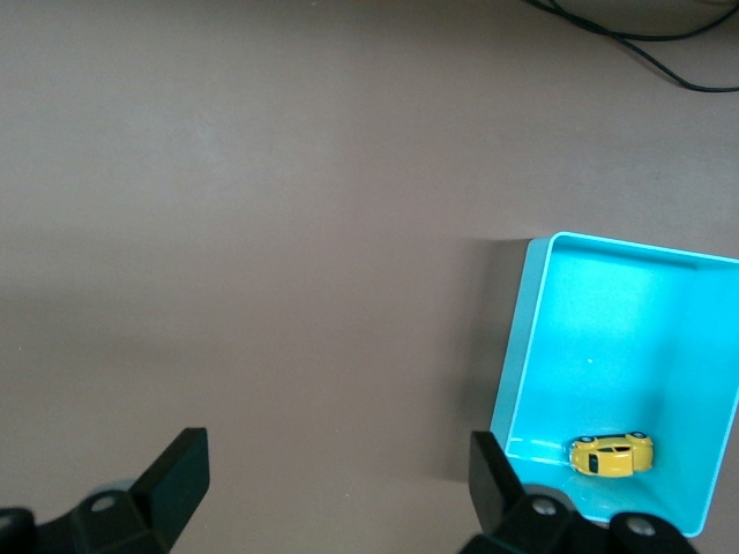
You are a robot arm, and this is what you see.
From the image, the width of the yellow beetle car is estimated at 5 cm.
The span of the yellow beetle car along its longest direction is 10 cm.
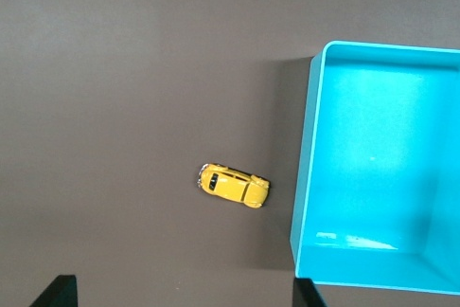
From the image, the width of the car is estimated at 5 cm.
The span of the car along its longest direction is 11 cm.
